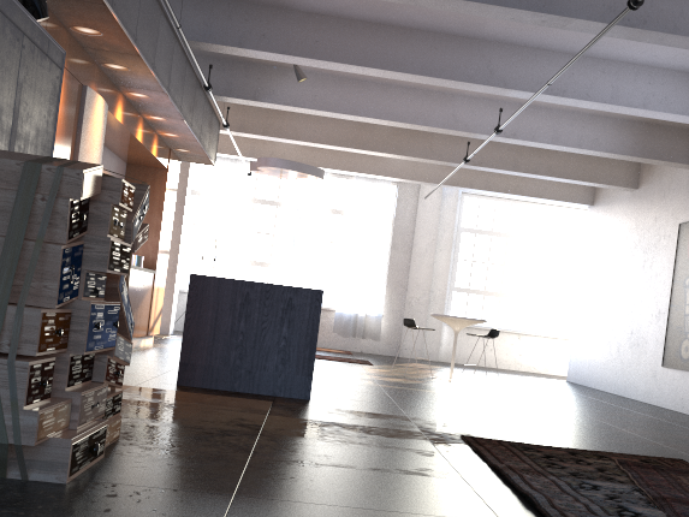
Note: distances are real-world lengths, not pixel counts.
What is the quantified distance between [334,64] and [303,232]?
11.4 m

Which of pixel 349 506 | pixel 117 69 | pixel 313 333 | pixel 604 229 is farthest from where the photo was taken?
pixel 604 229

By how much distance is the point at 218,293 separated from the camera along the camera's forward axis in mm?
9261

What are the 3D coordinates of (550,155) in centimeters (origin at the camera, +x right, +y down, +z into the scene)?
(342, -172, 1764)

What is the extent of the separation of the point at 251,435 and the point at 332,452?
1.95 feet

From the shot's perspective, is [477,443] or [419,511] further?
[477,443]

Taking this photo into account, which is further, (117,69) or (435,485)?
(117,69)

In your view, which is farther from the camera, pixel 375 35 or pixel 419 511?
pixel 375 35

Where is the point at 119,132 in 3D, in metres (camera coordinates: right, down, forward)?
(-2.43, -1.36, 11.99)

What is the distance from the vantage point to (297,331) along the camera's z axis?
9267 millimetres

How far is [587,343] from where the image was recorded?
1954cm

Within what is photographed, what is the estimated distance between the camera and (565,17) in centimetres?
892

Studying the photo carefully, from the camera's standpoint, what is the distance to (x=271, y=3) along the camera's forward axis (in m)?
11.6

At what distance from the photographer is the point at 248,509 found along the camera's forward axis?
13.2 ft

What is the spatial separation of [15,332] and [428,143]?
14003mm

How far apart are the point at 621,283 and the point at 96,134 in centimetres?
1072

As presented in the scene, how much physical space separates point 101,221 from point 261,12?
7.46m

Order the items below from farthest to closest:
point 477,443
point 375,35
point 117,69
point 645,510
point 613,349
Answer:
point 613,349 > point 375,35 > point 117,69 > point 477,443 > point 645,510

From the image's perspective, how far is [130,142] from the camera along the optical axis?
12651 millimetres

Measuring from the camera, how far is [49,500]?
380 cm

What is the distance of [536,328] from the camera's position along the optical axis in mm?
23405

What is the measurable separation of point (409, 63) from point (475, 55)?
0.74 m

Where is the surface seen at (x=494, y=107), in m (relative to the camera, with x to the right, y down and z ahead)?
(2.08, -2.08, 14.73)
